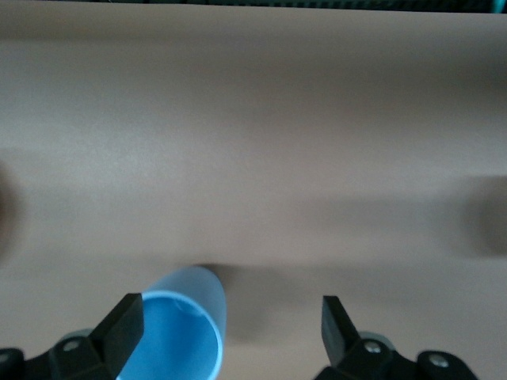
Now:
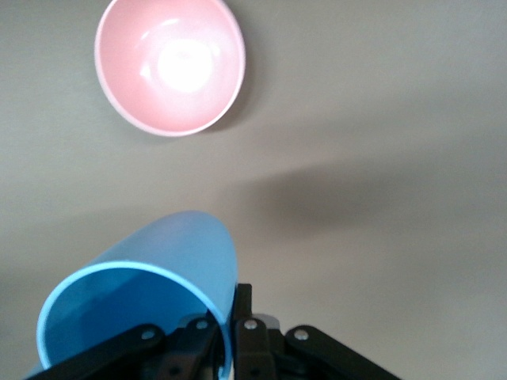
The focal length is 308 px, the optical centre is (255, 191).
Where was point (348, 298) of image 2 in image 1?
out of view
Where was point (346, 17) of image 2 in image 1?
[97, 205]
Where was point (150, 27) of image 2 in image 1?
out of view
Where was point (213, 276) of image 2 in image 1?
moved
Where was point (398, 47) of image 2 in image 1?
[146, 247]
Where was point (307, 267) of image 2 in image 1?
out of view
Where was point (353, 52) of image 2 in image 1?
[100, 240]
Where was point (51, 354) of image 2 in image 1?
on the gripper
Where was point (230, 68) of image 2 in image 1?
out of view
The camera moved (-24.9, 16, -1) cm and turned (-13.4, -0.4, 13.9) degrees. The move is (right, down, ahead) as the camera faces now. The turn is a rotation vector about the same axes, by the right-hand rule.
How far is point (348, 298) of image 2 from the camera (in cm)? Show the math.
Match in image 1: out of view, so can't triangulate
Estimated depth ≈ 40.9 cm
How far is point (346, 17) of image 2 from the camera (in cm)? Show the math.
Match in image 1: (97, 205)
Lens distortion: small
Without the rotation = (97, 205) rotated by (13.4, 0.4, -13.9) degrees = (99, 171)
Parallax in x = 99 - 346 = -247 px
Pixels from centre = 99 - 255 = -156 px
Depth = (focal length × move right - pixels from centre × move ahead) / parallax = (308 × (-24.9) - (-156) × (-1)) / (-247) = (-7669.2 - 156) / (-247) = -7825.2 / (-247) = 31.7 cm
